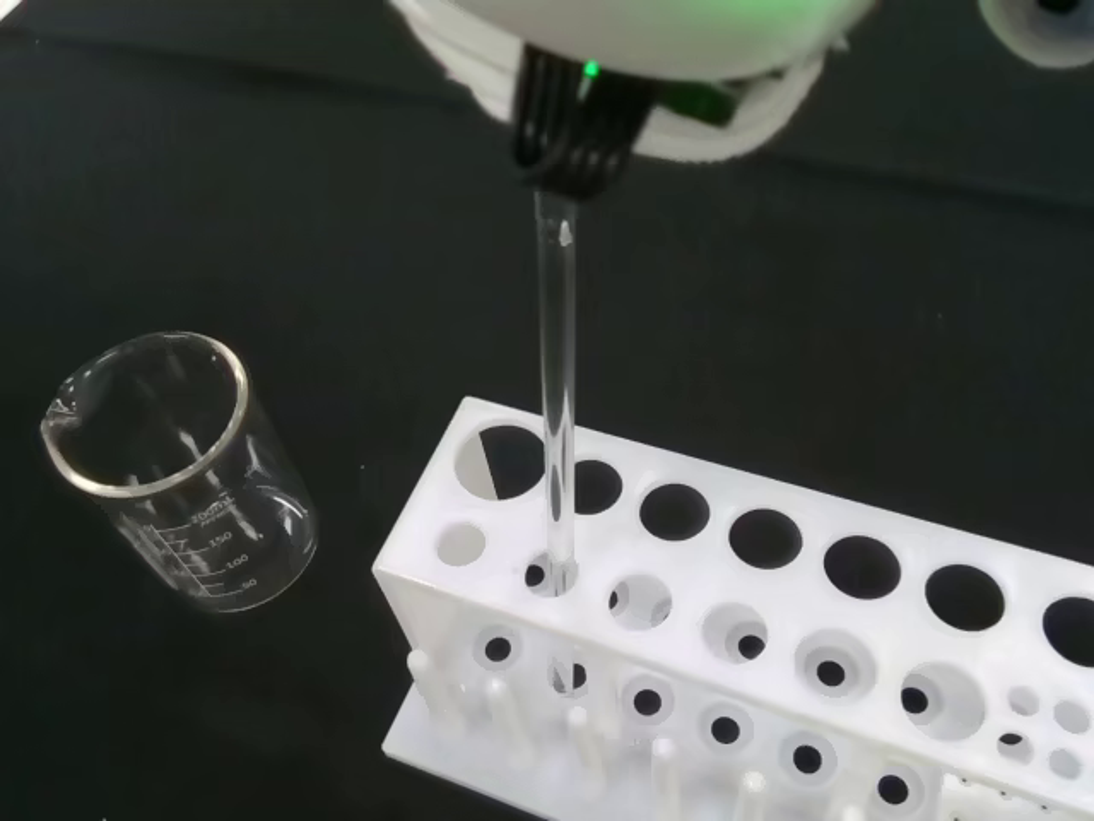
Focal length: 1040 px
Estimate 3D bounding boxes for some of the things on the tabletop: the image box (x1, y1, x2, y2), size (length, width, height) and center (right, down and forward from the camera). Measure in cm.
- glass beaker: [41, 332, 318, 612], [7.1, 6.6, 9.8], [-13.3, 2.8, 40.1] cm

